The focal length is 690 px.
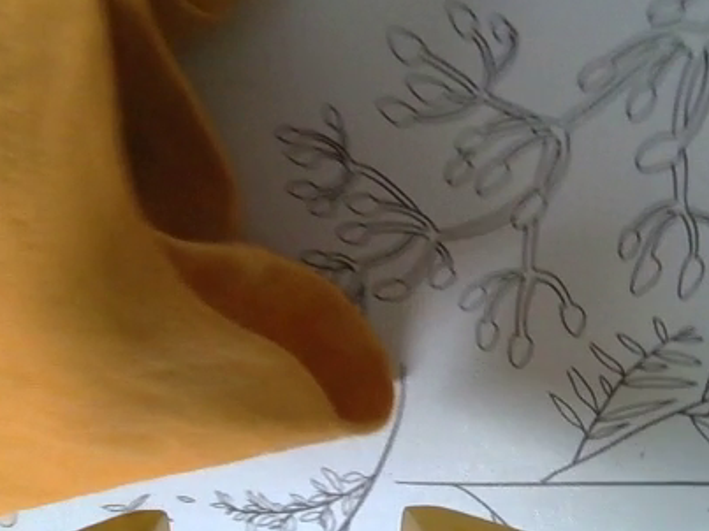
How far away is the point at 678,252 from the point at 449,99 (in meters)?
0.04

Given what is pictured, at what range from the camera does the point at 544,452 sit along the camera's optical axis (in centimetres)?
11.2

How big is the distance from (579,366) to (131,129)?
3.10 inches

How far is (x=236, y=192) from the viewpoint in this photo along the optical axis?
0.12 meters

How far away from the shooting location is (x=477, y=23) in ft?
0.33

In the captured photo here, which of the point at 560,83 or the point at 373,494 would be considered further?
the point at 373,494

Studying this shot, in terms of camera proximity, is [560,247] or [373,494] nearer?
[560,247]

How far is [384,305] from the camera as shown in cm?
11.4

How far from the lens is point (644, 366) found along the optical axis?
0.340 ft

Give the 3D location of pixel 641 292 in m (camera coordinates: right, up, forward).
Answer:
(0.040, -0.004, 0.101)

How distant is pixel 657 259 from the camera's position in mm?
100

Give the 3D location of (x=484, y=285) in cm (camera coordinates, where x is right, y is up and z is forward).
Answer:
(2.0, -0.3, 10.8)

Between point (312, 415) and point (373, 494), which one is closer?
point (312, 415)

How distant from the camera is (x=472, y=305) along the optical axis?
0.11 metres

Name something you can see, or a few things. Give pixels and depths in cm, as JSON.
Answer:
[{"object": "counter", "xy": [555, 120], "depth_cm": 9.9}]

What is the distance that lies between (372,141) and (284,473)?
0.06 metres

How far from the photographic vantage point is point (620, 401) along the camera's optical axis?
0.11 metres

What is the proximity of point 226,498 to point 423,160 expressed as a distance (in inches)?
3.04
